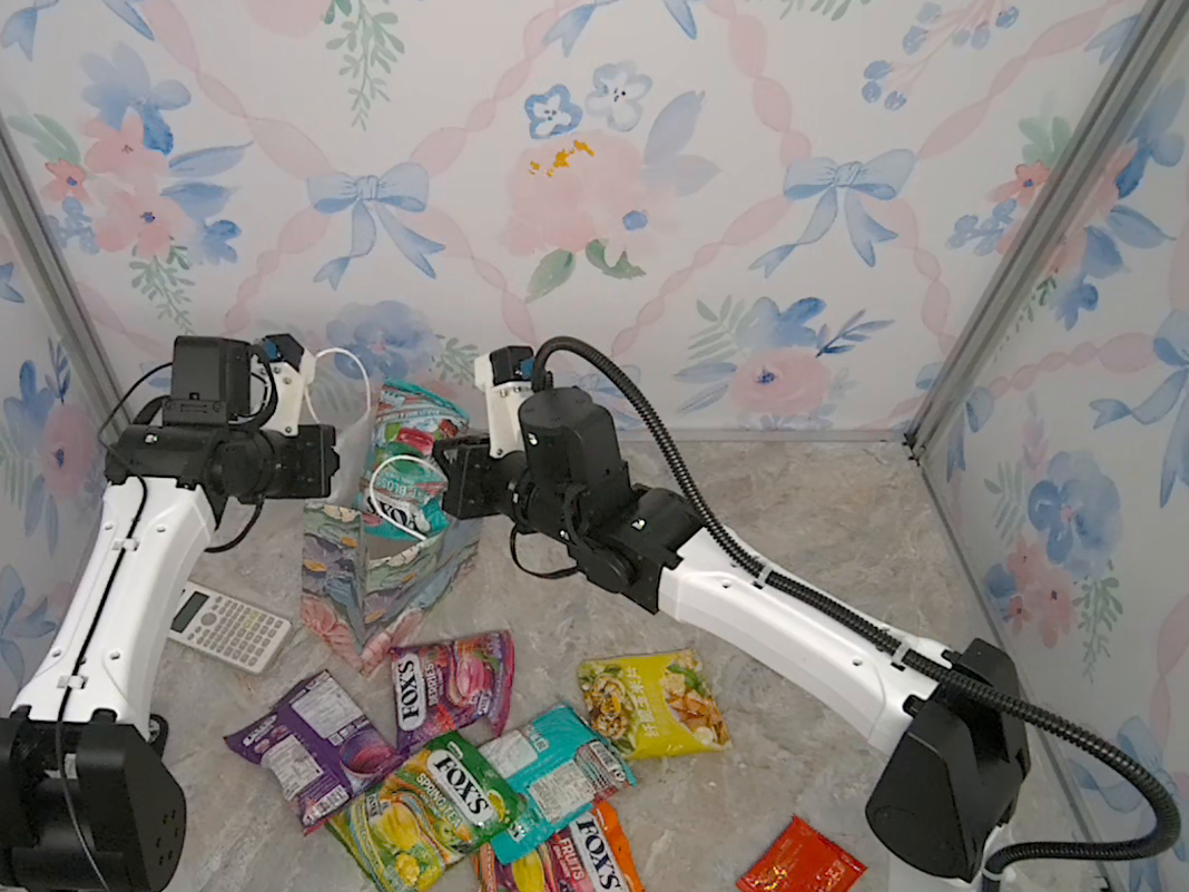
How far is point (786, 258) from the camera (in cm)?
105.3
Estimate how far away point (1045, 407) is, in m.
1.02
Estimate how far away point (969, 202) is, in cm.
99.4
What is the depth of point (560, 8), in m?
0.84
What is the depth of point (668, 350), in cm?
116.0
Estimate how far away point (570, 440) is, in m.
0.59
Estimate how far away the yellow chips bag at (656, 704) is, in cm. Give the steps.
Opposite edges: (591, 714), (720, 693)
Actual size ~ 15.1 cm
Size in the image = sqrt((720 - 591)**2 + (714 - 693)**2) = 131 px
Focal length ~ 830 px
Distance = focal length * actual size / size in the image = 830 * 15.1 / 131 = 95.7 cm
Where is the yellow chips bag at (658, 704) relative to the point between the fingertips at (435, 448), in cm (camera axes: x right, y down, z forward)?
24.5, 27.7, 14.5
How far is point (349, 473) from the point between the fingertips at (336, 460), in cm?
3.9
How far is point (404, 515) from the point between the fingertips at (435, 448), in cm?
7.5
